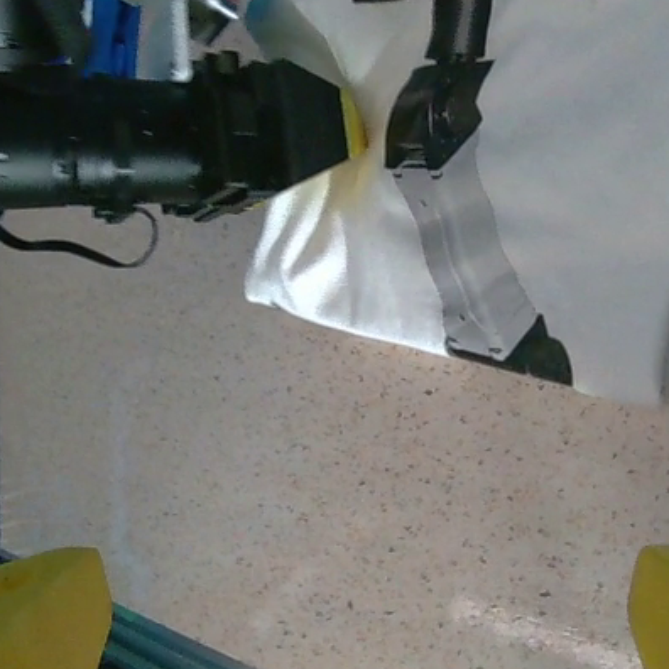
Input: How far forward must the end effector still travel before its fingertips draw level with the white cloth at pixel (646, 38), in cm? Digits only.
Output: 21.4
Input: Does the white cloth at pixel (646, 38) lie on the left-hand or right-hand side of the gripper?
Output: right
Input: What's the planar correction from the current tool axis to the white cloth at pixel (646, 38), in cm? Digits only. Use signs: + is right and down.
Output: [11.1, -6.2]
